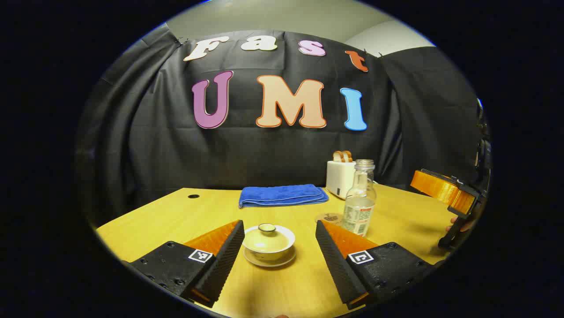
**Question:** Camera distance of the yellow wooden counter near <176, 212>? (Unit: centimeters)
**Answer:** 33.6 centimeters.

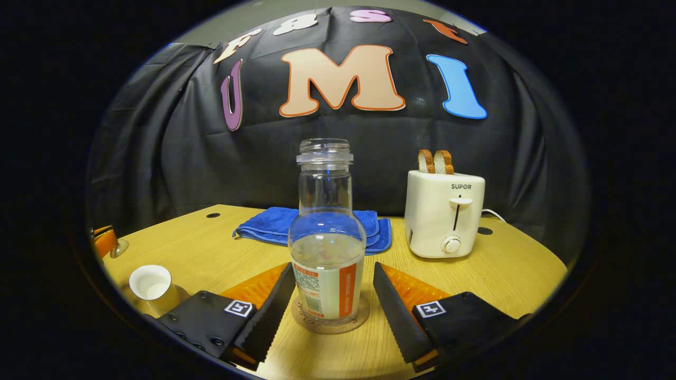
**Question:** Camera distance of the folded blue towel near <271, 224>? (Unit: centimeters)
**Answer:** 39.2 centimeters.

